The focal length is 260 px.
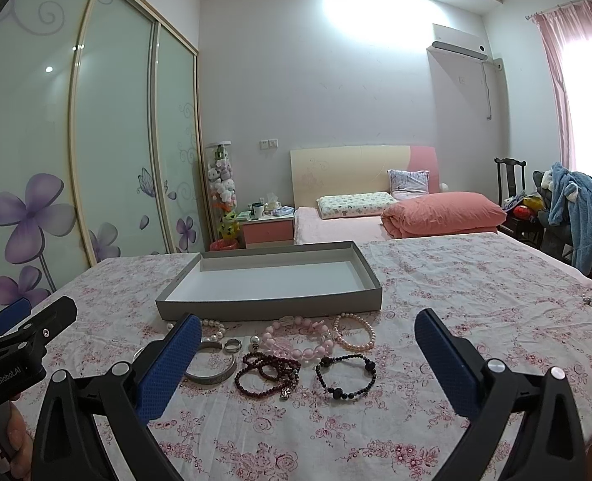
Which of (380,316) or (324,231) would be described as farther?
(324,231)

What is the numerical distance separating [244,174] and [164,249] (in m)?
1.108

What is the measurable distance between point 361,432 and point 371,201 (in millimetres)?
2030

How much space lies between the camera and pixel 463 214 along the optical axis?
3.909 feet

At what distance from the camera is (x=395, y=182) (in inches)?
87.83

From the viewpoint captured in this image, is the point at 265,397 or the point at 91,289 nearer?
the point at 265,397

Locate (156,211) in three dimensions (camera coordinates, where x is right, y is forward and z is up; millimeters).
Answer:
(-968, 1595, 198)

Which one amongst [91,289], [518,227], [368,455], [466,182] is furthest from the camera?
[466,182]

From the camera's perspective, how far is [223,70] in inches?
82.72

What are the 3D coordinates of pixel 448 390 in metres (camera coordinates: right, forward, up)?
(0.052, 0.066, -0.052)

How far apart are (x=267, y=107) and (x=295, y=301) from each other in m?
2.345

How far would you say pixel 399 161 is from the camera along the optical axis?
89.52 inches

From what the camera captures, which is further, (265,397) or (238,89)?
(238,89)

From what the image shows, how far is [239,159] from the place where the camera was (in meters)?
2.367

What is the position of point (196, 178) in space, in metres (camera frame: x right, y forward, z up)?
(-0.945, 2.250, 0.578)

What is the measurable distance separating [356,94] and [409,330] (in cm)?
246.7

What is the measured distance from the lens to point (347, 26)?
6.320ft

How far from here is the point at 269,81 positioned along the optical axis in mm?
2144

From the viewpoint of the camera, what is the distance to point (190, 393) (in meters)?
0.215

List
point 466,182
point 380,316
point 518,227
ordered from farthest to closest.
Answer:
1. point 466,182
2. point 518,227
3. point 380,316

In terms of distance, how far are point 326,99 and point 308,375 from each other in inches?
97.17

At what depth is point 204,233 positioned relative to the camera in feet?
7.895

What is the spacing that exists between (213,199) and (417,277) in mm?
2169
